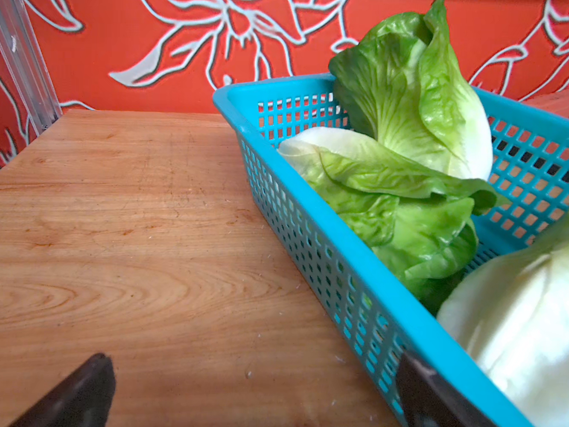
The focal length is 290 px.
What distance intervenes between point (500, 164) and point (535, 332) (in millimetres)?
216

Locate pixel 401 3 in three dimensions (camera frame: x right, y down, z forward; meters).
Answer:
(0.165, -0.283, 0.424)

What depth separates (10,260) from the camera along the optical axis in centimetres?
21.6

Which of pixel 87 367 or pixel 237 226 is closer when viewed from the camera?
pixel 87 367

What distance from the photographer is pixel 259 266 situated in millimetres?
241

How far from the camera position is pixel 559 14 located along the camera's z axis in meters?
0.473

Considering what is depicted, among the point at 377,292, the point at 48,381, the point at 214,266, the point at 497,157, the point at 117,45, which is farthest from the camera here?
the point at 117,45

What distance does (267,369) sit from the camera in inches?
7.25

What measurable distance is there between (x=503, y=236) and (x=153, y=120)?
1.496 feet

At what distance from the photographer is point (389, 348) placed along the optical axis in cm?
14.3

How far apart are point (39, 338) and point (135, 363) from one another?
69 millimetres

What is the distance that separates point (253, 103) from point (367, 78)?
10.2 centimetres

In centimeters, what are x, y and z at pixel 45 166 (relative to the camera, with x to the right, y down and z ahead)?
(-29.0, -5.4, 31.5)

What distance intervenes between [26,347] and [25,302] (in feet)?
0.121

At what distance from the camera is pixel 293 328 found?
205 mm

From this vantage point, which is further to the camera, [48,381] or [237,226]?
[237,226]

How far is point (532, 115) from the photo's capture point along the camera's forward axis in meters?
0.267

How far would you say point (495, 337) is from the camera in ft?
0.429

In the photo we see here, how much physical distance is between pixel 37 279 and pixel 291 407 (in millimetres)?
208

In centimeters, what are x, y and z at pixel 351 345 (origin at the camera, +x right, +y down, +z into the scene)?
(4.2, 7.8, 19.2)

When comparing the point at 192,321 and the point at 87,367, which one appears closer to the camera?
the point at 87,367

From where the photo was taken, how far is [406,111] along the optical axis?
245mm

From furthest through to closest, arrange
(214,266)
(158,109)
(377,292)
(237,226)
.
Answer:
(158,109) → (237,226) → (214,266) → (377,292)
